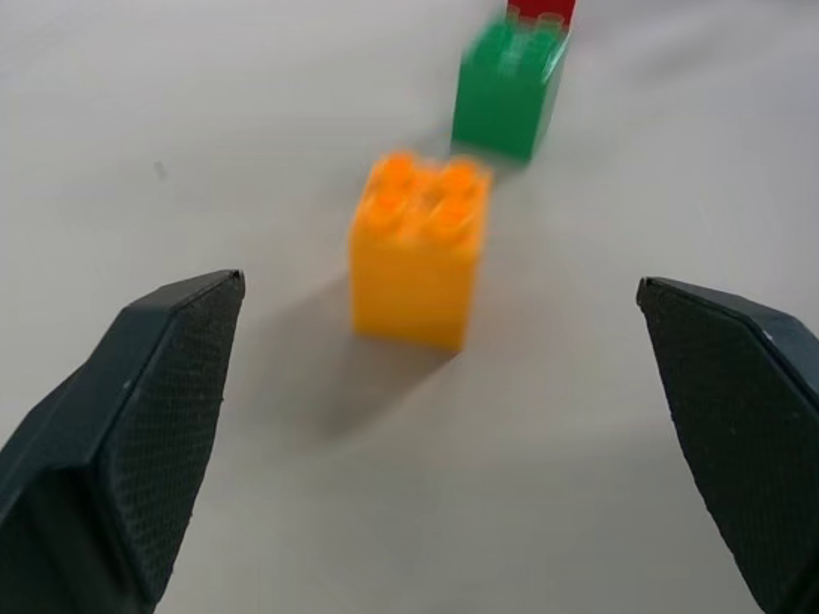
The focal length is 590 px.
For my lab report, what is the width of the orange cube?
3.3 cm.
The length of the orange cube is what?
5.0 cm.
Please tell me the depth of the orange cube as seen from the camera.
14.9 cm.
